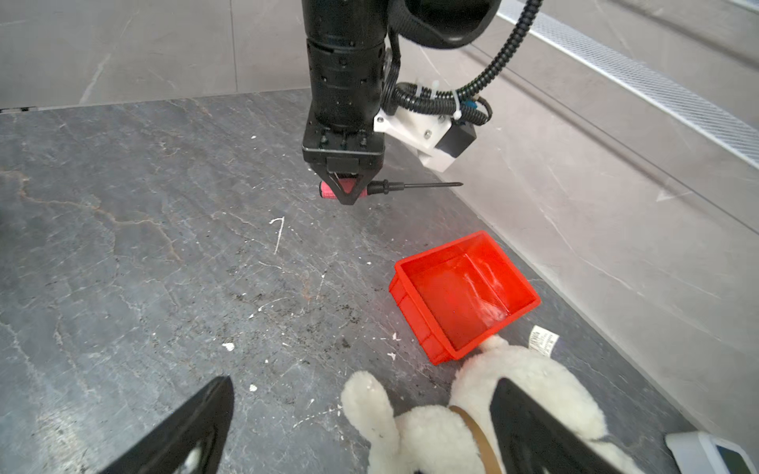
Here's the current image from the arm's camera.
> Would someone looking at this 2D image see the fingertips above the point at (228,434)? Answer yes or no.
Yes.
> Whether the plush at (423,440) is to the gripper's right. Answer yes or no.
Yes.
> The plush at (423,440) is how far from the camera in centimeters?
23
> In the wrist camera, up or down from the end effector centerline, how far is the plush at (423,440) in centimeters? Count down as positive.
17
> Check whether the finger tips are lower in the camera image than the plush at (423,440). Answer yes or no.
No.
